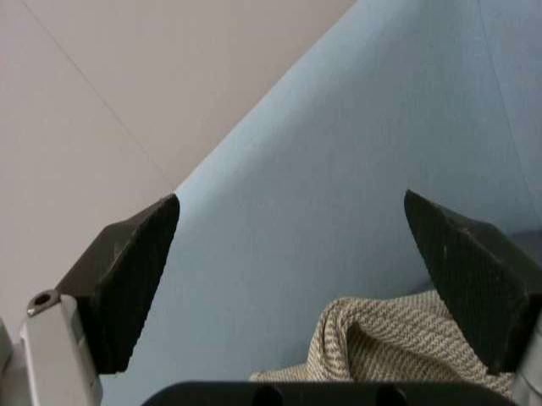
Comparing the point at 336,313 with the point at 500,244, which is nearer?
the point at 500,244

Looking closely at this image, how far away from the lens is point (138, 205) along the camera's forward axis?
2.218ft

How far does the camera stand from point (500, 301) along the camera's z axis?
0.073 meters

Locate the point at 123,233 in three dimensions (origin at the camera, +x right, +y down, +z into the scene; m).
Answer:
(-0.048, 0.007, 0.090)

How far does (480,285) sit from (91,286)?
0.110 meters

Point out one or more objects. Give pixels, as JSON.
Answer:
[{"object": "plain wall", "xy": [111, 85]}]

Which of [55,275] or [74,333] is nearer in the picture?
[74,333]

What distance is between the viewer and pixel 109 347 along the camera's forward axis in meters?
0.076

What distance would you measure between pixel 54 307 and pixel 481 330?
117 mm

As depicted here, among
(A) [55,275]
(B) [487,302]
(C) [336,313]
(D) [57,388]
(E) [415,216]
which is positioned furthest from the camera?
(A) [55,275]

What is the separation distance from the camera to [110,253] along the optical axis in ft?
0.272

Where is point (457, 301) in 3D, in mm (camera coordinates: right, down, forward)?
(62, 24, 89)

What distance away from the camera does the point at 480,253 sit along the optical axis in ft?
0.260

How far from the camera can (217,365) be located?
60.0cm

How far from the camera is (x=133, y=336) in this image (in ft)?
0.286

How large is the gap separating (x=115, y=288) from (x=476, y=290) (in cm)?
10.6

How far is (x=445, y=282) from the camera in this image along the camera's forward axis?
0.094 m
